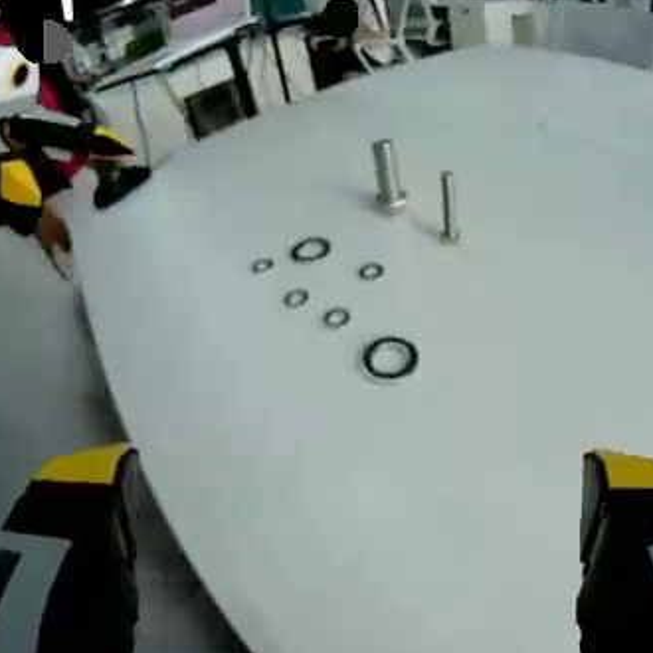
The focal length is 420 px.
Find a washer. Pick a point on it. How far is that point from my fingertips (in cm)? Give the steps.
Where the fingertips would meet: at (352, 466), depth: about 12.5 cm
Washer: at (376, 345), depth: about 25.6 cm
Ahead = object depth - fingertip depth = 25.6 - 12.5 = 13.1 cm
Right of the fingertips: about 1.9 cm
Down from the fingertips: about -1.8 cm
Total distance = sqrt(ahead^2 + right^2 + down^2) = sqrt(13.1^2 + 1.9^2 + (-1.8)^2) = 13.4 cm
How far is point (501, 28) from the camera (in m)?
2.81
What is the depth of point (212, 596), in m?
0.15
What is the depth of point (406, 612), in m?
0.13
